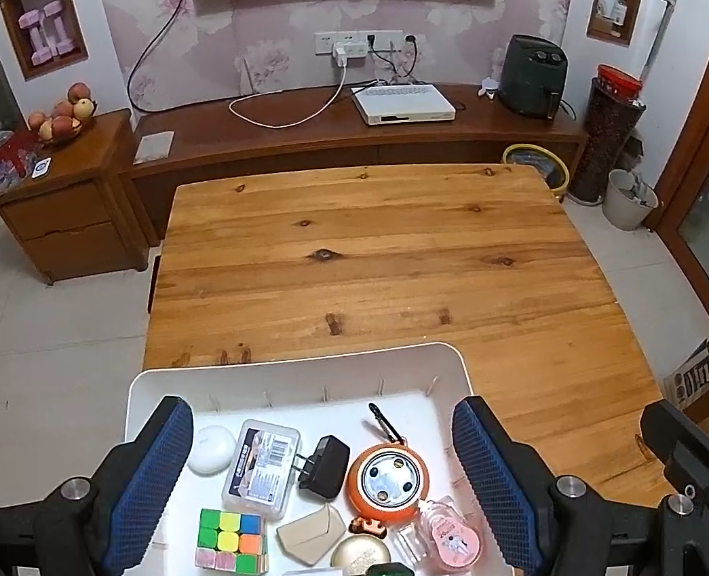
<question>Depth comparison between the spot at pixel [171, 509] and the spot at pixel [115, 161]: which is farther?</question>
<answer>The spot at pixel [115, 161]</answer>
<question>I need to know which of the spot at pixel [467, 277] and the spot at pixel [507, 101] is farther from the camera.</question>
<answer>The spot at pixel [507, 101]</answer>
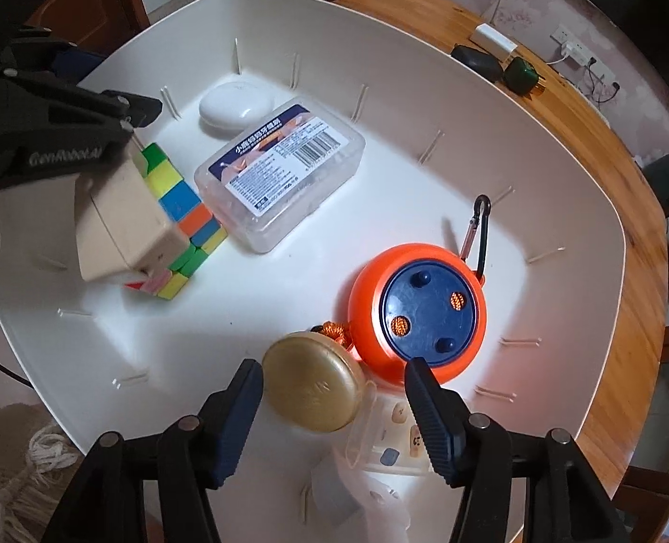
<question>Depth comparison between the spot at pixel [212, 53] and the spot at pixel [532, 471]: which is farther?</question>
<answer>The spot at pixel [212, 53]</answer>
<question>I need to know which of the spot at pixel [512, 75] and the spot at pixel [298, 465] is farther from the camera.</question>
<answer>The spot at pixel [512, 75]</answer>
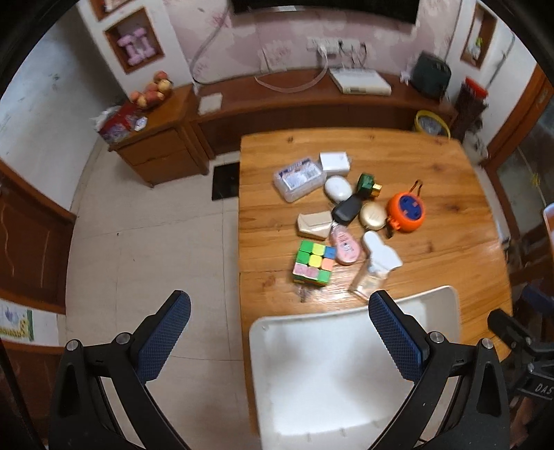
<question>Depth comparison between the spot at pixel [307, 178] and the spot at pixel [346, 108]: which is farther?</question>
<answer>The spot at pixel [346, 108]</answer>
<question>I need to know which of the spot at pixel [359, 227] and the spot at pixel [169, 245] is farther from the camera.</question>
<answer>The spot at pixel [169, 245]</answer>
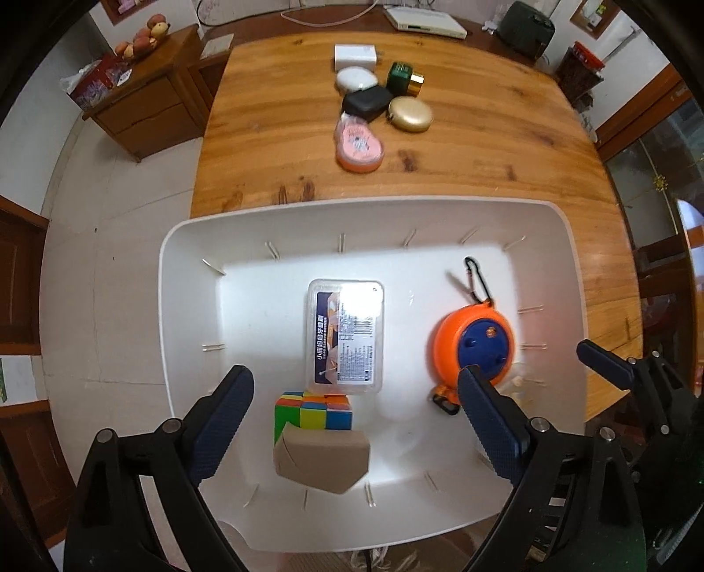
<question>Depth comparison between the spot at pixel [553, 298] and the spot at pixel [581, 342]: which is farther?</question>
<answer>The spot at pixel [553, 298]</answer>
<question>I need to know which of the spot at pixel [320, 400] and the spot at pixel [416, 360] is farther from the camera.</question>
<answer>The spot at pixel [416, 360]</answer>
